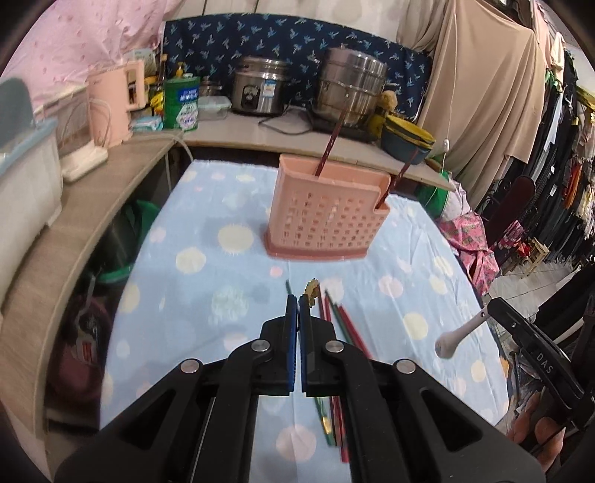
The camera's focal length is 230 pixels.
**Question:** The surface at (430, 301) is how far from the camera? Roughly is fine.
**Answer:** That's 36 cm.

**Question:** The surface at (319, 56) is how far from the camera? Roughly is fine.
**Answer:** That's 87 cm.

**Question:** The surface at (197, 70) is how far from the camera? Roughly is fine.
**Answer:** That's 87 cm.

